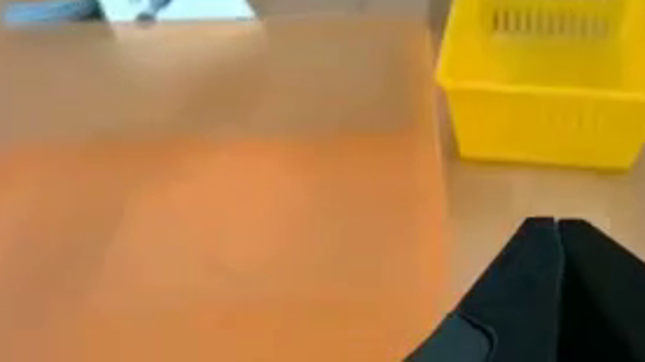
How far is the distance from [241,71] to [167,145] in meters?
0.060

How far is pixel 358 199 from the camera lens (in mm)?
378

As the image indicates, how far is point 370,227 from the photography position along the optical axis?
363 millimetres

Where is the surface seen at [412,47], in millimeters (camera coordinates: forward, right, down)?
(378, 46, -67)

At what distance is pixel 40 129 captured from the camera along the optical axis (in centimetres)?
43.6

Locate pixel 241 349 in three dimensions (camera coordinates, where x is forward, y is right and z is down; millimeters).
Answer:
(292, -28, 61)

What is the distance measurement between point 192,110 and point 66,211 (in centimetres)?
7.9

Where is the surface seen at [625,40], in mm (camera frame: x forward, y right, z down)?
(439, 186, -86)

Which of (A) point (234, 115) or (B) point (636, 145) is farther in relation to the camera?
(A) point (234, 115)

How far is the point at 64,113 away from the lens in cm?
43.0

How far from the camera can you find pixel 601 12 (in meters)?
0.446

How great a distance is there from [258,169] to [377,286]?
0.104 m

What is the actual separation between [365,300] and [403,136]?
115 mm

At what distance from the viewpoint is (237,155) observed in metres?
0.414

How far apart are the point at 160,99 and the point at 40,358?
17.1 centimetres

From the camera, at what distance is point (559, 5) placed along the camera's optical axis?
45.3 cm

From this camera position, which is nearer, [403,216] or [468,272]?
[468,272]

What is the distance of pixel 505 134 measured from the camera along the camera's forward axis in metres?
0.366

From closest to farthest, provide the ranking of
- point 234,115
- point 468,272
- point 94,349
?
1. point 94,349
2. point 468,272
3. point 234,115

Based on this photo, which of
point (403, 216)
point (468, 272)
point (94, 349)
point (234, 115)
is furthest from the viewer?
point (234, 115)

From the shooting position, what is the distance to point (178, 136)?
0.432 meters

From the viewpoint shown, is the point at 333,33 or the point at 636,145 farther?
the point at 333,33

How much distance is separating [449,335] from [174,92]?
14.30 inches
